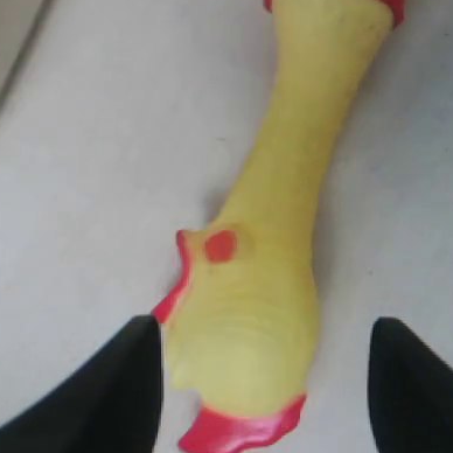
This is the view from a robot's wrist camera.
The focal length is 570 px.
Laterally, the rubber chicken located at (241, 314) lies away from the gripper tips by 0.008 metres left.
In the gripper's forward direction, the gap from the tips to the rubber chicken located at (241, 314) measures 0.047 metres.
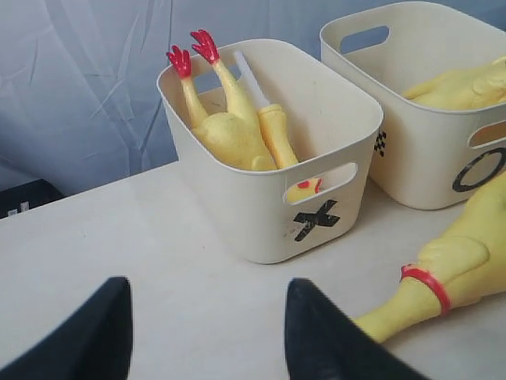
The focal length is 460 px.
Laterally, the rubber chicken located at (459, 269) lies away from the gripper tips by 0.214 metres right.
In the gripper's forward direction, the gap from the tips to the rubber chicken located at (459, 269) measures 0.246 metres.
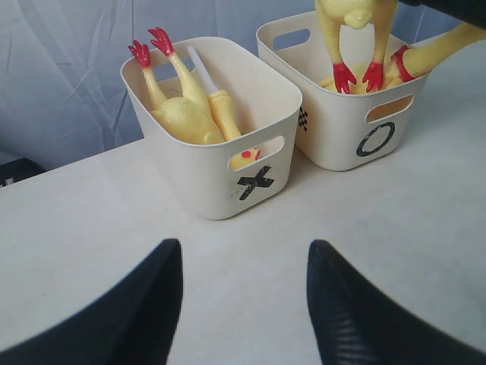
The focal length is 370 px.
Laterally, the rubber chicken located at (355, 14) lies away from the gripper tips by 0.117 metres right.
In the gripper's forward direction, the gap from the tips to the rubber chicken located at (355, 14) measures 0.330 metres.
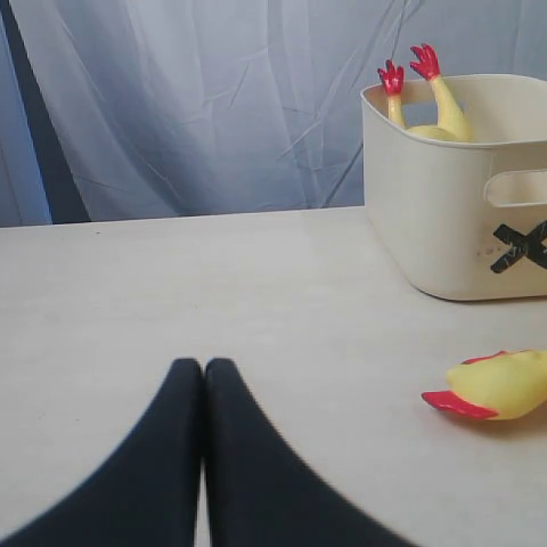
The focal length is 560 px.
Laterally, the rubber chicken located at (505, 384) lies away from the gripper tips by 0.191 metres right.
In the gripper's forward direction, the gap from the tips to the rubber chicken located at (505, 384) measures 0.205 metres.
